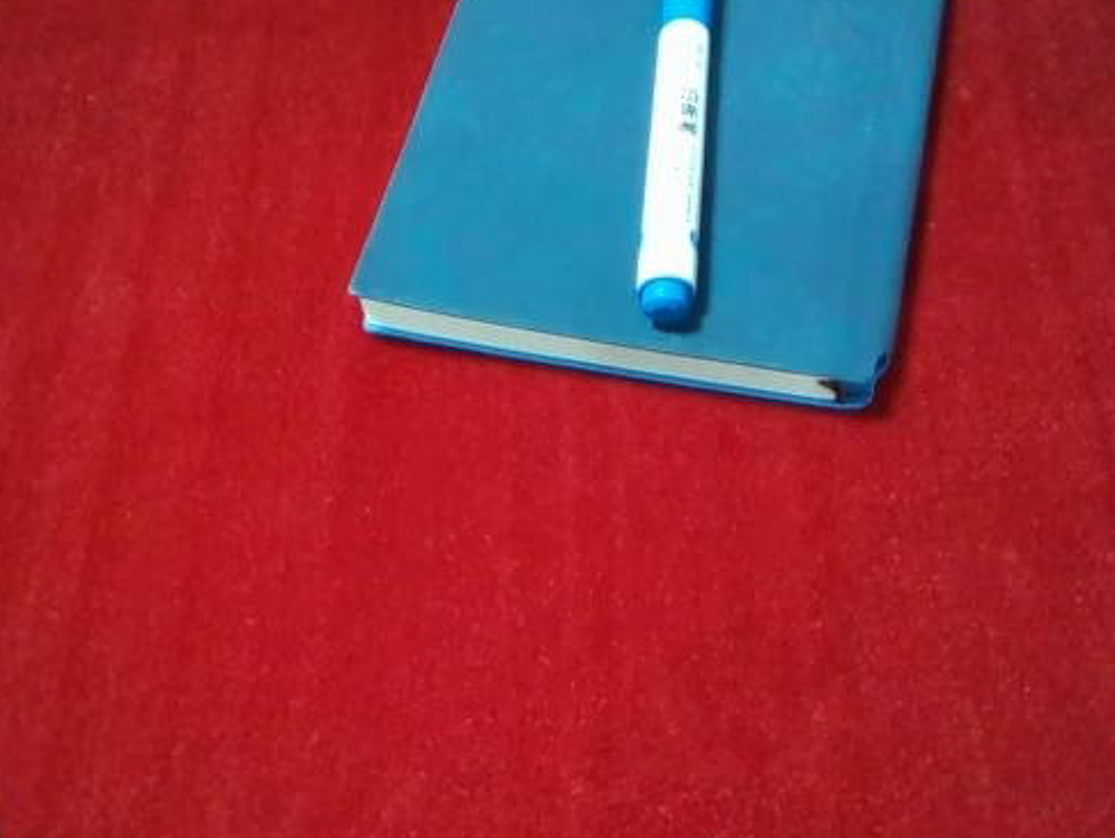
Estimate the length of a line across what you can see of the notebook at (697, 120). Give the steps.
Actual span ≈ 15.4 cm
Edge pixels: (428, 80), (920, 154)
Span in pixels = √((920 − 428)² + (154 − 80)²) = 498 px
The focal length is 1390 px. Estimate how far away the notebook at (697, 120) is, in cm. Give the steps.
Depth = focal length × actual span / span in pixels = 1390 × 15.4 / 498 = 43.0 cm
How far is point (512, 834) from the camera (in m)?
0.342
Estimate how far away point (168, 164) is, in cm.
46.7
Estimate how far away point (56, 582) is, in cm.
39.0
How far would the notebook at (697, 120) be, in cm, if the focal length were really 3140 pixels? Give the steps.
Depth = focal length × actual span / span in pixels = 3140 × 15.4 / 498 = 97.1 cm
